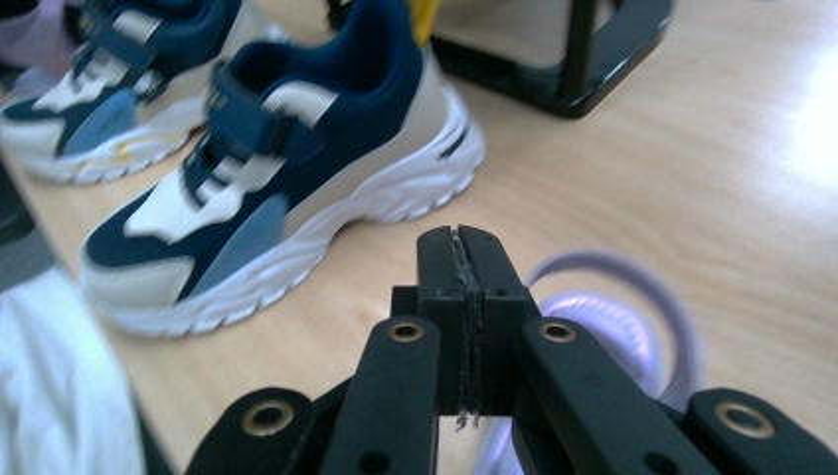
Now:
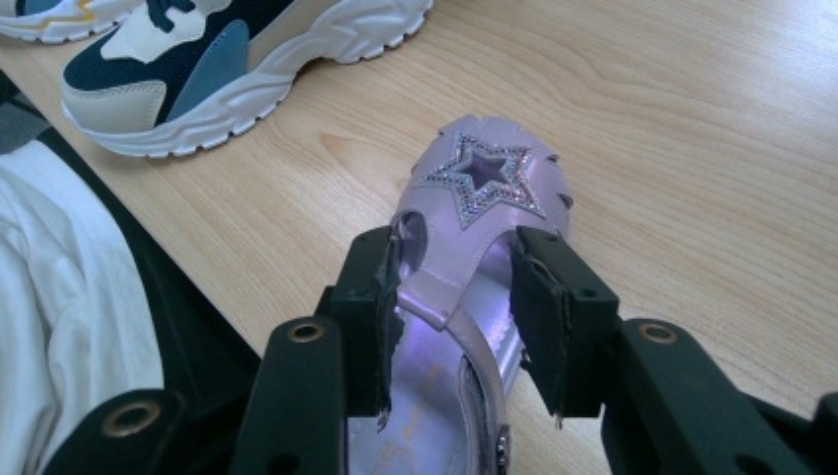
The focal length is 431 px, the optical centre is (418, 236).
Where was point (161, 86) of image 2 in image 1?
[188, 262]
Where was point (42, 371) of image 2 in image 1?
out of view
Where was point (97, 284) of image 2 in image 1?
[91, 458]
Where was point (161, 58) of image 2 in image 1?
[189, 236]
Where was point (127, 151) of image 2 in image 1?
[142, 331]
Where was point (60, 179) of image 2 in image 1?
[73, 317]
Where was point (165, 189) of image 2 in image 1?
[179, 370]
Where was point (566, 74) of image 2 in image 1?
[639, 247]
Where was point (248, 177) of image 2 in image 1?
[274, 362]
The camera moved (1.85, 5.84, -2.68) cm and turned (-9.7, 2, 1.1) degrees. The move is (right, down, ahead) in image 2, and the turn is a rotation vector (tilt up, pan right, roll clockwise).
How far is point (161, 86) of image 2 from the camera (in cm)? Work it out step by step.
In image 1: (188, 262)
Lens distortion: small
With the camera's turn undone = (188, 262) rotated by (9.7, -2, -1.1) degrees = (167, 193)
Disparity in y = 193 - 86 = 107 px
Pixels from centre = 193 - 236 = -43 px
Depth = (focal length * move down - pixels from centre * move ahead) / disparity = (431 * 5.84 - (-43) * (-2.68)) / 107 = (2517.04 - 115.24) / 107 = 2401.8 / 107 = 22.4 cm
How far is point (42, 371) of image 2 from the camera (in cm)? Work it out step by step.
In image 1: out of view, so can't triangulate
Estimated depth: about 25.1 cm
